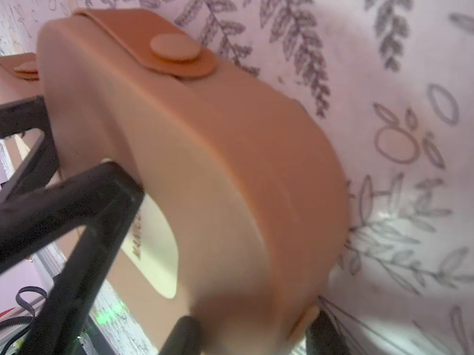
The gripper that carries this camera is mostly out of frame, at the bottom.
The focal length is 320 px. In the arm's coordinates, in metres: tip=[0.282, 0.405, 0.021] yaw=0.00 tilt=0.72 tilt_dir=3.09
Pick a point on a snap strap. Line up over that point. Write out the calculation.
Snap strap: pixel (176, 55)
Going straight down, the gripper lands at: (253, 336)
Gap right in the image ≈ -0.025 m
Gap up in the image ≈ 0.074 m
Image right, in the arm's axes = (cos(yaw), sin(yaw)) = (cos(0.00), sin(0.00)) = (1.000, 0.000)
Image up, in the arm's axes = (-sin(yaw), cos(yaw)) = (0.000, 1.000)
Move = gap right × image right + gap up × image up = -0.025 × (1.000, 0.000) + 0.074 × (0.000, 1.000) = (-0.025, 0.074) m
Goal = tip + move = (0.282, 0.405) + (-0.025, 0.074) = (0.257, 0.479) m
Length of the move = √((-0.025)² + 0.074²) = 0.078 m
Already lined up (within 0.02 m)? 0.078 ≥ 0.02, so no
